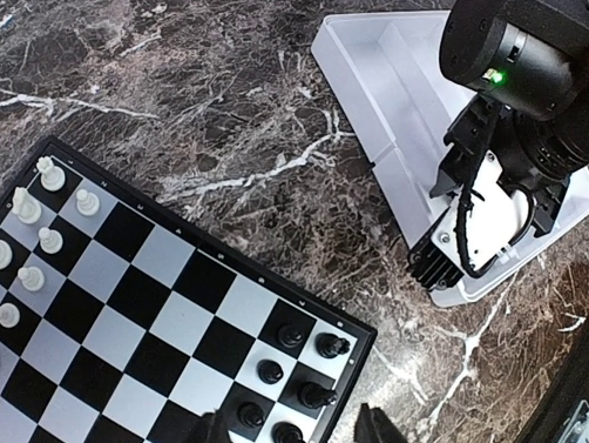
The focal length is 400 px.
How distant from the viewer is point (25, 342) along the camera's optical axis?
0.692ft

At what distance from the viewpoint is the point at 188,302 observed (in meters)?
0.252

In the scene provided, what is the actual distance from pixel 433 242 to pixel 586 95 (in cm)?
12.7

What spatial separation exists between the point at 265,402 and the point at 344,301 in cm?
9.7

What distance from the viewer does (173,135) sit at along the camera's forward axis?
0.986 ft

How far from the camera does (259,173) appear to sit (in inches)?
12.26

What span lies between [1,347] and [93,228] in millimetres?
104

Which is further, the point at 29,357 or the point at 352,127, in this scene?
the point at 352,127

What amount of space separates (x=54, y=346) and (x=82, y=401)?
0.039 m

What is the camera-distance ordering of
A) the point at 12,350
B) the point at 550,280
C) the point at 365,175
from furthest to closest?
the point at 550,280
the point at 365,175
the point at 12,350

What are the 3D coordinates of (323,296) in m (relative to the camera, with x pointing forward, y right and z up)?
(0.296, 0.021, -0.056)

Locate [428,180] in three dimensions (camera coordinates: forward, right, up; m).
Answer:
(0.350, 0.121, 0.037)

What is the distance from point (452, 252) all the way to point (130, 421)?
22.7 cm

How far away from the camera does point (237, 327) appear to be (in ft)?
0.840

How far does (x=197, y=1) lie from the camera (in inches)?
13.71

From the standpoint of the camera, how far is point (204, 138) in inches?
12.09

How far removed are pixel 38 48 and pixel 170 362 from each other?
292mm

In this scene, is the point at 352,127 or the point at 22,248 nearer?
the point at 22,248

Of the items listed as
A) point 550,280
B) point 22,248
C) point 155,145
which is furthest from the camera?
point 550,280

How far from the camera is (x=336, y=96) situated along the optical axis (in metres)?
0.355

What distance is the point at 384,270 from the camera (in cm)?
31.7

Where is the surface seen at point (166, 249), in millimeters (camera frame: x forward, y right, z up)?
(258, -85, -19)

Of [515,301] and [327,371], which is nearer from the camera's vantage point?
[327,371]
